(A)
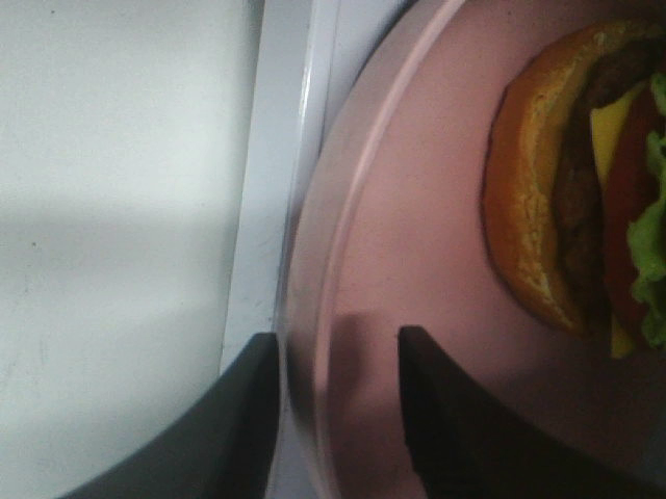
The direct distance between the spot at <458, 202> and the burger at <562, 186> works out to 3 cm.
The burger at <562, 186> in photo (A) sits 15 cm from the camera.
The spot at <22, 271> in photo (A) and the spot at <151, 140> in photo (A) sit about 5 cm from each other.
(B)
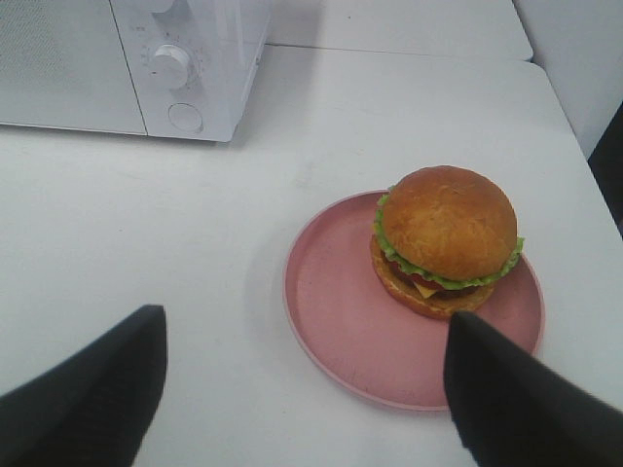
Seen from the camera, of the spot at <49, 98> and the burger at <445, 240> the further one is the spot at <49, 98>.
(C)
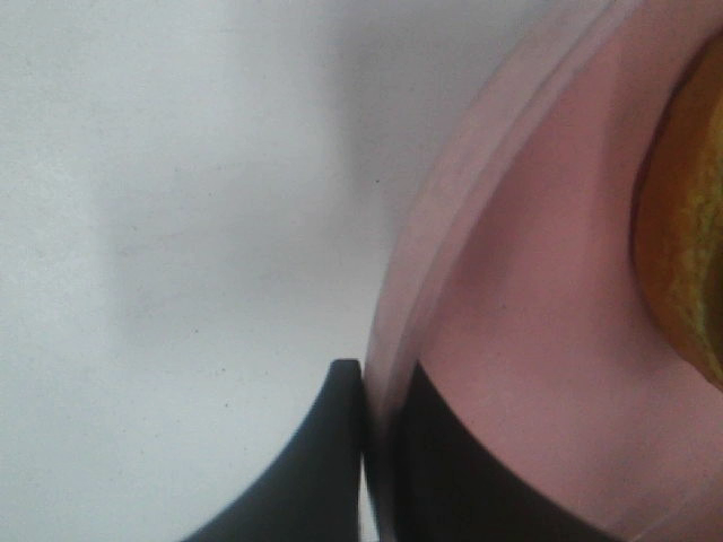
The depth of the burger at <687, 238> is 12 cm.
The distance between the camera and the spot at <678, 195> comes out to 12 cm.
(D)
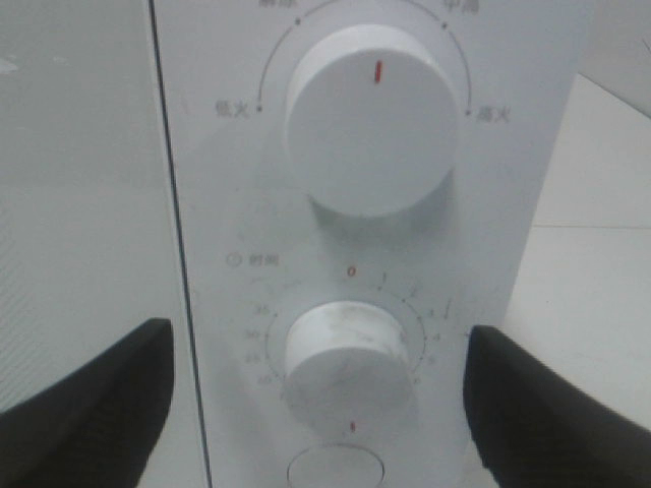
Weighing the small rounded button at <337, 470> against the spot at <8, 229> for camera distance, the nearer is the spot at <8, 229>.
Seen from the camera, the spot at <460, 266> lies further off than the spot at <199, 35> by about 3 cm.
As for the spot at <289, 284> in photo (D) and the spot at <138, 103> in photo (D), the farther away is the spot at <289, 284> in photo (D).
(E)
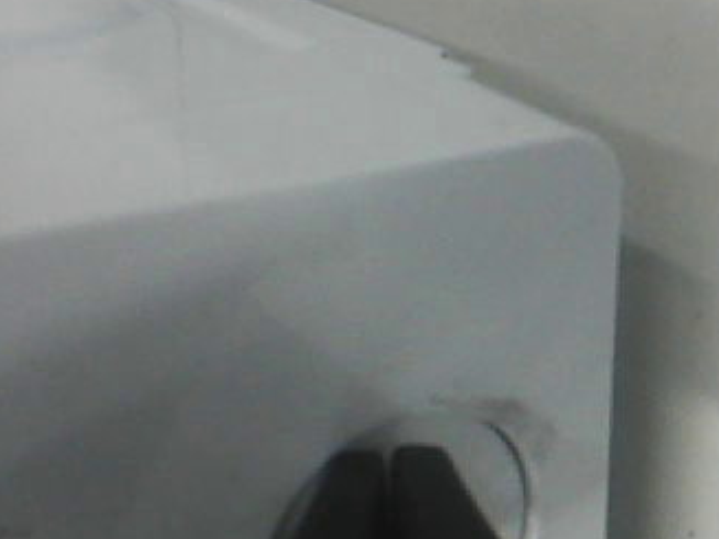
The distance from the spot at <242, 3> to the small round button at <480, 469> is 12 cm.
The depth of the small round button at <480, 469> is 13 cm.
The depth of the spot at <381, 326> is 11 cm.
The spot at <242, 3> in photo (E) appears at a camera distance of 22 cm.
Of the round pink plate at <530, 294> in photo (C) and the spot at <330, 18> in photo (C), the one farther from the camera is the spot at <330, 18> in photo (C).
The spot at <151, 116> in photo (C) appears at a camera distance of 15 cm.
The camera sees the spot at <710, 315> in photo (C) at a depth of 13 cm.
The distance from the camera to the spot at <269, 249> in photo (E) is 11 cm.
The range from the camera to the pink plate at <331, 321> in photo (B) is 39 cm.
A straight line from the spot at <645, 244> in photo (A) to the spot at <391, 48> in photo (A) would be 8 cm long.
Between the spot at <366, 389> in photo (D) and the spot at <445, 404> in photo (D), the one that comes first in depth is the spot at <366, 389> in photo (D).
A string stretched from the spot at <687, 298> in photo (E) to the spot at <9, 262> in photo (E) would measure 9 cm.
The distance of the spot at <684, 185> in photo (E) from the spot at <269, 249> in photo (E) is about 6 cm.
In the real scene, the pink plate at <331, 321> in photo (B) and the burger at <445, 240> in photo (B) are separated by 12 cm, point to point.
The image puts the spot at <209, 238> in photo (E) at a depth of 10 cm.
